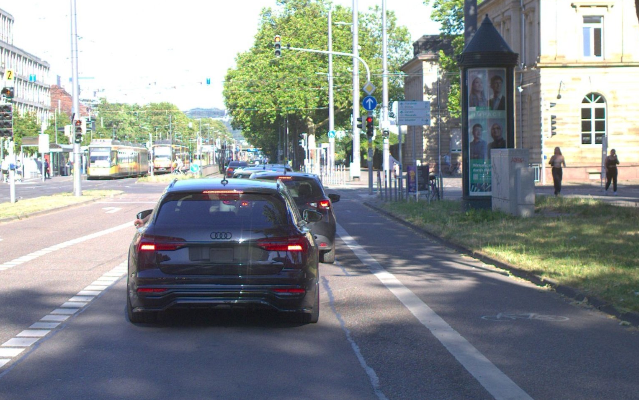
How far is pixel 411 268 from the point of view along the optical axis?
22.5 m

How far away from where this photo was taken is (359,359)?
1153 cm

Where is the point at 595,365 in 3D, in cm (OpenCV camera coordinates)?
(218, 130, 1138)

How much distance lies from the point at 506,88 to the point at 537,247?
48.7 ft

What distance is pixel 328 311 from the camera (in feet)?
46.1

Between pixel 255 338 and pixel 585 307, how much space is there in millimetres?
4634

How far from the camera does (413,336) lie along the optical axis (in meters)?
13.2

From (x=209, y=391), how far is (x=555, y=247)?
15088 millimetres

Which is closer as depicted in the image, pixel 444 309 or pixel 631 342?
pixel 631 342

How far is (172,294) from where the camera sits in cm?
1334

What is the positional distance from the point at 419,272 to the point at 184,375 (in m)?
11.2

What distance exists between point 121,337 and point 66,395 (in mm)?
3384

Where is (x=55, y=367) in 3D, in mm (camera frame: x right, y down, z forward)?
(-2025, 1277, 10962)

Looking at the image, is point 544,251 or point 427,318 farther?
point 544,251

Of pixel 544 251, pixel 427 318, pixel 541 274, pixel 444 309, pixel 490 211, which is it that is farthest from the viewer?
pixel 490 211

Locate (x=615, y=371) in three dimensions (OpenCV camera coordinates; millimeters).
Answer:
(2272, 1308, 11075)

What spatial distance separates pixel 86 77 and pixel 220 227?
4593 cm

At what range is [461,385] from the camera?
33.9ft

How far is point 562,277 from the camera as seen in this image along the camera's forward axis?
18742 millimetres

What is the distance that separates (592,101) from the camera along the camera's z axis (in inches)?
2850

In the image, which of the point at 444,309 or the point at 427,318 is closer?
the point at 427,318

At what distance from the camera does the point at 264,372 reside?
10.8 meters

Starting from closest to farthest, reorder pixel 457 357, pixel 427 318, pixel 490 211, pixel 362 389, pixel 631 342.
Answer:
pixel 362 389 < pixel 457 357 < pixel 631 342 < pixel 427 318 < pixel 490 211
